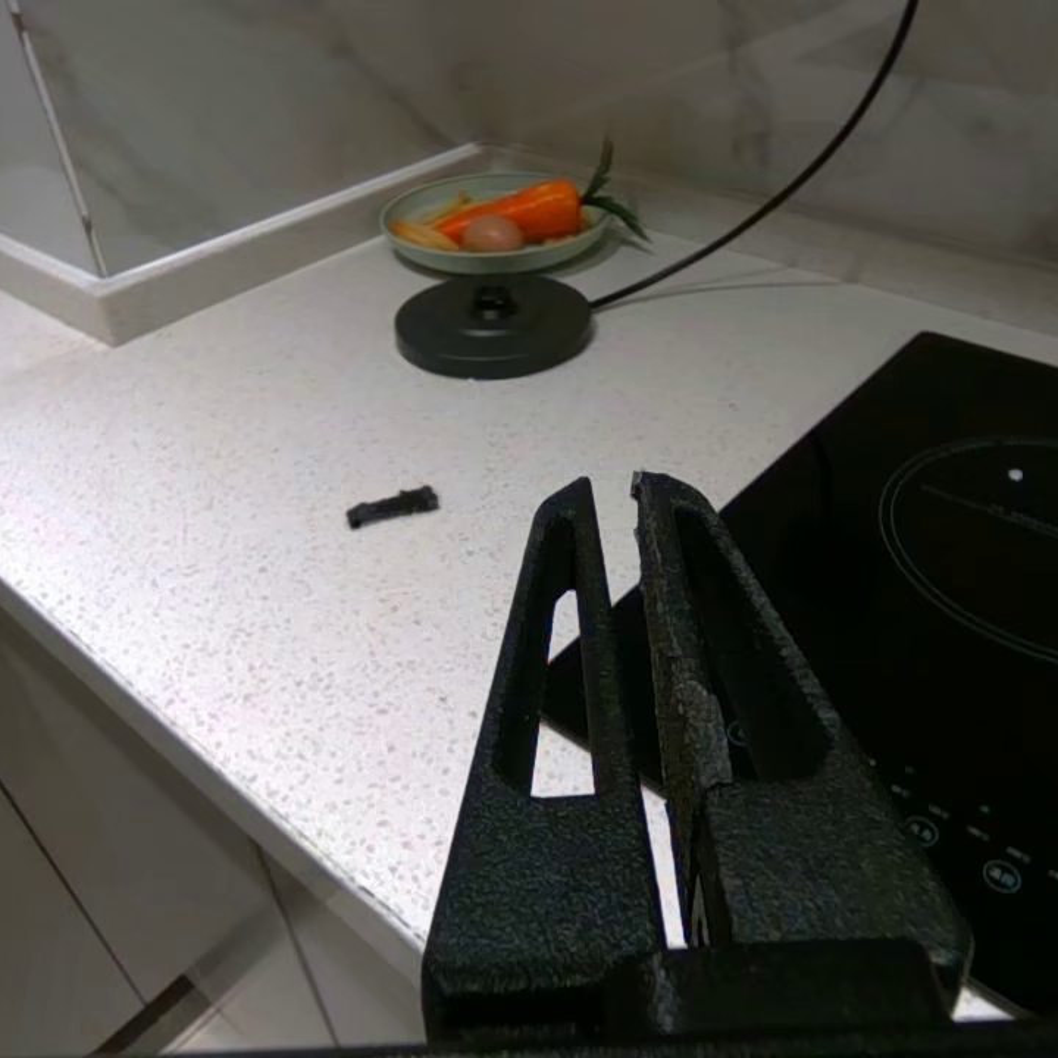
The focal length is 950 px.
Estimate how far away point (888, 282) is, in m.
0.708
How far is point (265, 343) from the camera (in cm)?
68.3
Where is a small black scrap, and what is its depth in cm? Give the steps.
Position in the image: (412, 501)
Edges: (347, 518), (437, 496)
Size in the image = sqrt((437 - 347)^2 + (518 - 496)^2) = 93 px
Real size: about 5.0 cm
Distance from the camera = focal length * real size / size in the image = 950 * 5.0 / 93 = 51.1 cm
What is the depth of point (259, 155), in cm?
73.3
